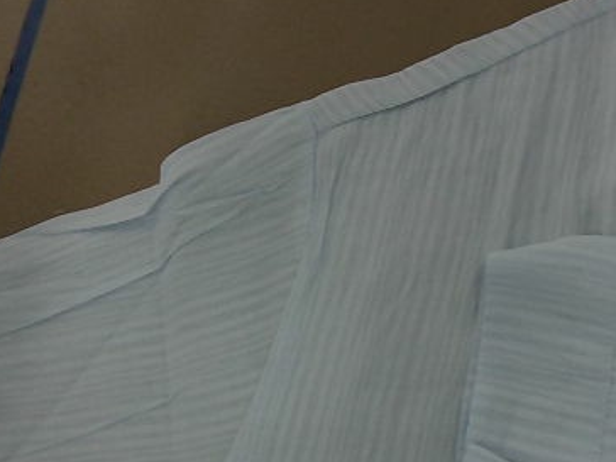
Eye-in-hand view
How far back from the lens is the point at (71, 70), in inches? 15.3 in.
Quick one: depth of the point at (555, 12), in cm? 30.5 cm.
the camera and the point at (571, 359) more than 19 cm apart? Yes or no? Yes.
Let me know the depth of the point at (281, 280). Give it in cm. 32.1 cm.
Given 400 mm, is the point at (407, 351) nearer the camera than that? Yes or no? Yes.
